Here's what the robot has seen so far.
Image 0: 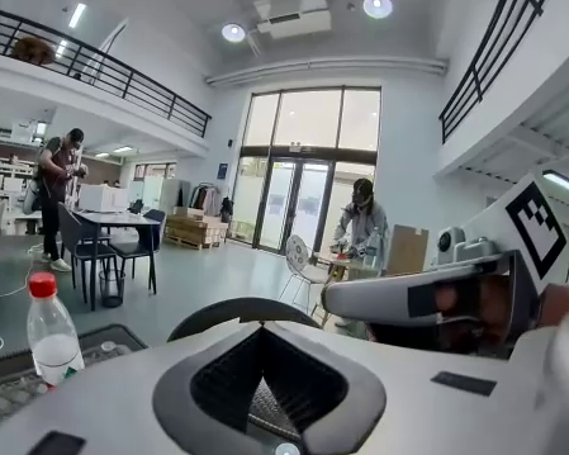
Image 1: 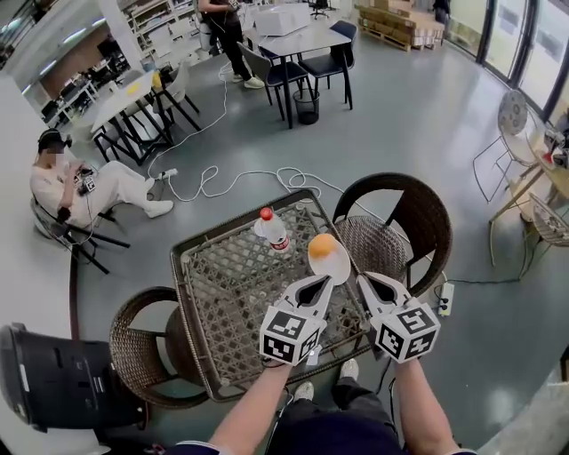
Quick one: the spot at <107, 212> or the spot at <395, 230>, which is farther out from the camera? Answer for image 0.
spot at <395, 230>
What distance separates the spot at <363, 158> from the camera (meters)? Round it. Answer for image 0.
3.9
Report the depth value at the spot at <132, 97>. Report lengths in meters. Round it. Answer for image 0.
2.8
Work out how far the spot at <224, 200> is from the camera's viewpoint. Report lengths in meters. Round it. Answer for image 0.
4.4
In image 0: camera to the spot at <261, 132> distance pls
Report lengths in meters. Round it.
4.8
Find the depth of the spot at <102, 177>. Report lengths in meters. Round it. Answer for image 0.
4.9
